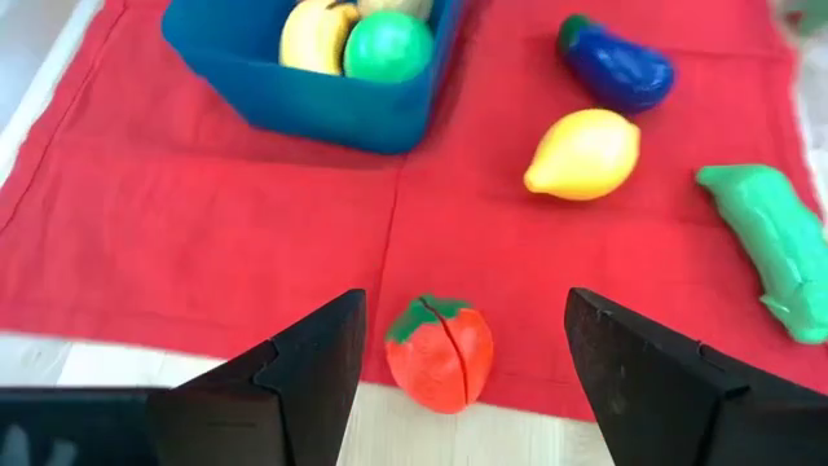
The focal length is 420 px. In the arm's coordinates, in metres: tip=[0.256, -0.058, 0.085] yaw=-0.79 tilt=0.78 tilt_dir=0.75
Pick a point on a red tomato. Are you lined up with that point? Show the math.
Red tomato: at (440, 352)
Spot straight below the gripper: (444, 342)
Offset right in the image ~ -0.001 m
Offset up in the image ~ -0.003 m
Image right, in the arm's axes = (cos(yaw), sin(yaw)) = (cos(-0.79), sin(-0.79)) = (0.704, -0.710)
Image up, in the arm's axes = (-sin(yaw), cos(yaw)) = (0.710, 0.704)
Move = offset right * image right + offset up * image up = -0.001 * (0.704, -0.710) + (-0.003) * (0.710, 0.704) = (-0.003, -0.001) m
Goal = tip + move = (0.256, -0.058) + (-0.003, -0.001) = (0.253, -0.059) m
Distance to move = sqrt((-0.003)**2 + (-0.001)**2) = 0.003 m
Lined up (within 0.02 m)? 0.003 < 0.02, so yes
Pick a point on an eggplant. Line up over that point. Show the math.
Eggplant: at (619, 67)
Spot straight below the gripper: (444, 342)
Offset right in the image ~ 0.100 m
Offset up in the image ~ 0.148 m
Image right, in the arm's axes = (cos(yaw), sin(yaw)) = (cos(-0.79), sin(-0.79)) = (0.704, -0.710)
Image up, in the arm's axes = (-sin(yaw), cos(yaw)) = (0.710, 0.704)
Move = offset right * image right + offset up * image up = 0.100 * (0.704, -0.710) + 0.148 * (0.710, 0.704) = (0.175, 0.033) m
Goal = tip + move = (0.256, -0.058) + (0.175, 0.033) = (0.431, -0.025) m
Distance to move = sqrt(0.175**2 + 0.033**2) = 0.178 m
Lined up to begin with (within 0.02 m)? 0.178 >= 0.02, so no
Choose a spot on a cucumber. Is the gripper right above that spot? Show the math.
Cucumber: at (770, 246)
Spot straight below the gripper: (444, 342)
Offset right in the image ~ 0.156 m
Offset up in the image ~ 0.048 m
Image right, in the arm's axes = (cos(yaw), sin(yaw)) = (cos(-0.79), sin(-0.79)) = (0.704, -0.710)
Image up, in the arm's axes = (-sin(yaw), cos(yaw)) = (0.710, 0.704)
Move = offset right * image right + offset up * image up = 0.156 * (0.704, -0.710) + 0.048 * (0.710, 0.704) = (0.144, -0.077) m
Goal = tip + move = (0.256, -0.058) + (0.144, -0.077) = (0.400, -0.135) m
Distance to move = sqrt(0.144**2 + (-0.077)**2) = 0.163 m
Lined up (within 0.02 m)? 0.163 >= 0.02, so no
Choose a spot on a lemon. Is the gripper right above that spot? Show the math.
Lemon: at (584, 153)
Spot straight below the gripper: (444, 342)
Offset right in the image ~ 0.067 m
Offset up in the image ~ 0.087 m
Image right, in the arm's axes = (cos(yaw), sin(yaw)) = (cos(-0.79), sin(-0.79)) = (0.704, -0.710)
Image up, in the arm's axes = (-sin(yaw), cos(yaw)) = (0.710, 0.704)
Move = offset right * image right + offset up * image up = 0.067 * (0.704, -0.710) + 0.087 * (0.710, 0.704) = (0.109, 0.014) m
Goal = tip + move = (0.256, -0.058) + (0.109, 0.014) = (0.365, -0.044) m
Distance to move = sqrt(0.109**2 + 0.014**2) = 0.110 m
Lined up (within 0.02 m)? 0.110 >= 0.02, so no
